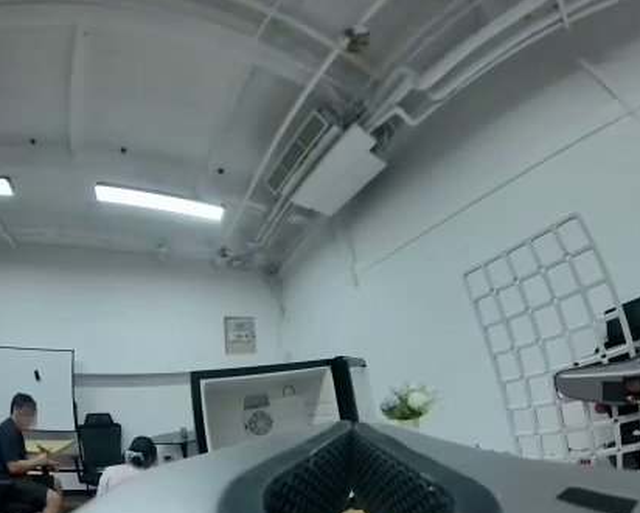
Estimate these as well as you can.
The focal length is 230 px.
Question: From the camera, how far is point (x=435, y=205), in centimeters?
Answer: I'd say 182 cm.

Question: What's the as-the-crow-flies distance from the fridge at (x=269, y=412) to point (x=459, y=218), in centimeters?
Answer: It's about 177 cm.

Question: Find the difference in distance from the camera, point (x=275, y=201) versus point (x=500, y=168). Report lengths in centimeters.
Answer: Roughly 152 cm farther from the camera.

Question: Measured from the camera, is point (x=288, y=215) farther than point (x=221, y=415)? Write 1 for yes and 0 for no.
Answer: 1

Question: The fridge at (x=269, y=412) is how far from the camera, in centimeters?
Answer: Its depth is about 68 cm.

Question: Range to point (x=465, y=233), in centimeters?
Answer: Point (x=465, y=233) sits about 157 cm away.

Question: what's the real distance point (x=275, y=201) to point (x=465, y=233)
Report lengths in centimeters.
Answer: Around 217 cm.

